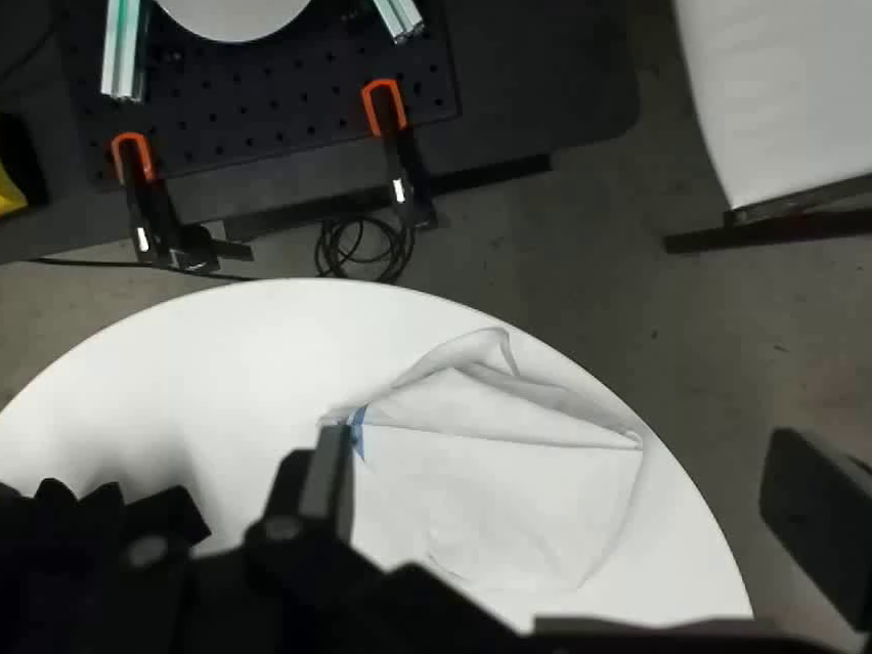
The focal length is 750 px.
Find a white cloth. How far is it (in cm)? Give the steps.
Pixel: (497, 458)
Edges: (387, 389), (606, 556)
Size in pixels = √((606 − 387)² + (556 − 389)²) = 275 px
Physical size ≈ 24.7 cm
Distance = focal length × physical size ÷ size in pixels = 750 × 24.7 ÷ 275 = 67.4 cm
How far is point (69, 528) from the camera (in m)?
0.632
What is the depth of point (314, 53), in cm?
57.3
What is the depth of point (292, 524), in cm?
11.4
